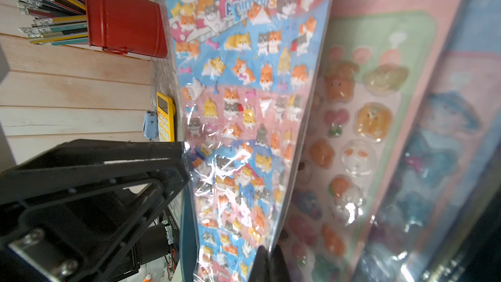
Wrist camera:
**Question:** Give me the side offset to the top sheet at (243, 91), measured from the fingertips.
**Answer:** 1.6 centimeters left

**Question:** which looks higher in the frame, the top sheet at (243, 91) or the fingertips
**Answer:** the top sheet at (243, 91)

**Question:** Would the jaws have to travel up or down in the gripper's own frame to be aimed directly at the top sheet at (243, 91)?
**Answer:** up

